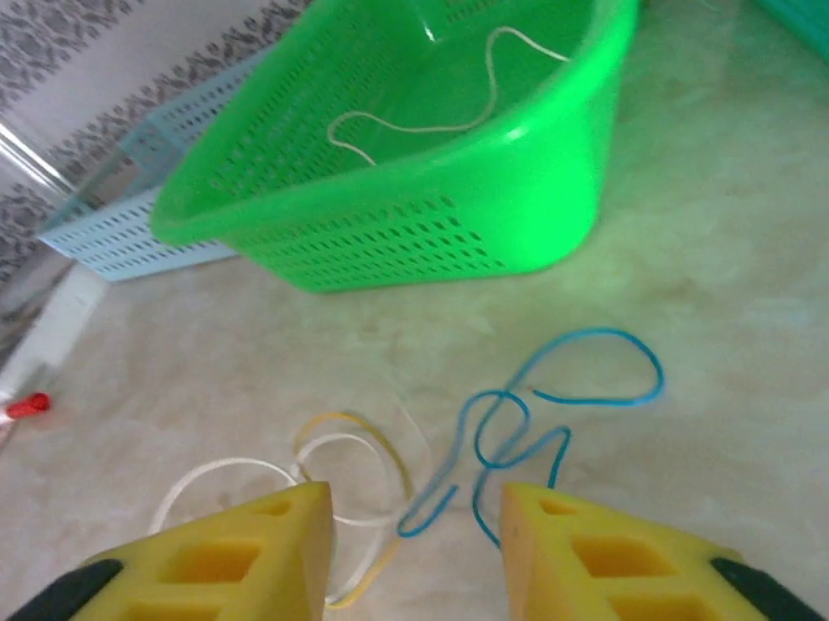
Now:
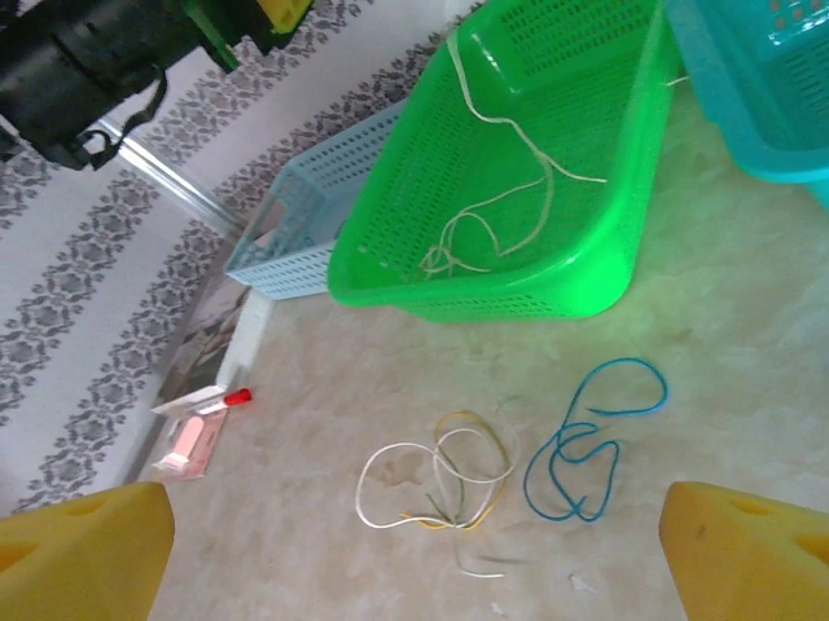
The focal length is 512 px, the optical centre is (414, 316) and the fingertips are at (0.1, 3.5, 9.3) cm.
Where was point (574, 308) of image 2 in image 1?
[515, 254]
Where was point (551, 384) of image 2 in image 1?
[478, 369]
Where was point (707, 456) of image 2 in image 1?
[750, 467]
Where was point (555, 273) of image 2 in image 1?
[490, 153]
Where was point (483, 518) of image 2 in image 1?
[367, 585]
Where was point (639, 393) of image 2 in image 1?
[618, 375]
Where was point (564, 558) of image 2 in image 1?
out of view
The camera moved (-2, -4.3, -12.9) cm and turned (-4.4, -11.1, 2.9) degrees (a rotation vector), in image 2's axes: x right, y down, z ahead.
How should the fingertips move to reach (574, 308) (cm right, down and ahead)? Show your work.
Same point in image 1: (515, 254)
Lens distortion: small
With the camera's turn undone = (515, 254) rotated by (4.4, 11.1, -2.9) degrees = (621, 200)
Parallax in y = 200 - 308 = -108 px
Pixels from centre = 200 - 316 = -116 px
Depth = (focal length · move down - pixels from centre · move ahead) / parallax = (512 · (-4.3) - (-116) · (-12.9)) / (-108) = (-2201.6 - 1496.4) / (-108) = -3698 / (-108) = 34.2 cm
Right of the camera = (x - centre x) · depth / focal length = (574 - 414) · 34.2 / 512 = 10.7 cm
Down from the camera = (y - centre y) · depth / focal length = (308 - 316) · 34.2 / 512 = -0.5 cm
From the fingertips = (right, down, depth) - fingertips = (10.7, -0.5, 34.2) - (0.1, 3.5, 9.3) = (10.6, -4.0, 24.9) cm
Would the fingertips close on that exact spot? no
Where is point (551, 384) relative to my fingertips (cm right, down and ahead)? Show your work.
Same point in image 1: (478, 369)
Lens distortion: small
With the camera's turn undone = (478, 369) rotated by (4.4, 11.1, -2.9) degrees = (584, 325)
Parallax in y = 325 - 384 = -59 px
Pixels from centre = 325 - 316 = 9 px
Depth = (focal length · move down - pixels from centre · move ahead) / parallax = (512 · (-4.3) - 9 · (-12.9)) / (-59) = (-2201.6 - (-116.1)) / (-59) = -2085.5 / (-59) = 35.3 cm
Right of the camera = (x - centre x) · depth / focal length = (551 - 414) · 35.3 / 512 = 9.4 cm
Down from the camera = (y - centre y) · depth / focal length = (384 - 316) · 35.3 / 512 = 4.7 cm
From the fingertips = (right, down, depth) - fingertips = (9.4, 4.7, 35.3) - (0.1, 3.5, 9.3) = (9.3, 1.2, 26.0) cm
Would the fingertips close on that exact spot? no
